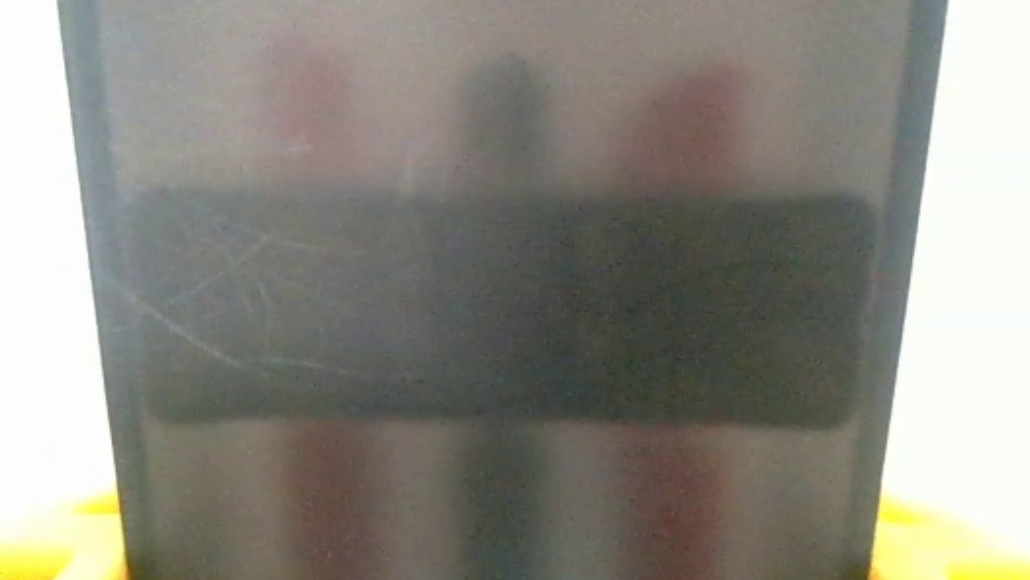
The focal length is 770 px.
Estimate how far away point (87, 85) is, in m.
0.053
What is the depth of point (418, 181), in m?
0.055
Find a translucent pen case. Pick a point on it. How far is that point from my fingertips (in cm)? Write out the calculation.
Where the fingertips would meet: pixel (499, 517), depth ≈ 9.5 cm
Translucent pen case: pixel (496, 300), depth ≈ 5.7 cm
Ahead = object depth - fingertip depth = 5.7 - 9.5 = -3.8 cm
Right of the fingertips ≈ -0.1 cm
Down from the fingertips ≈ -2.8 cm
Total distance = √(ahead² + right² + down²) = √((-3.8)² + (-0.1)² + (-2.8)²) = 4.7 cm
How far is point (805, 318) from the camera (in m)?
0.057
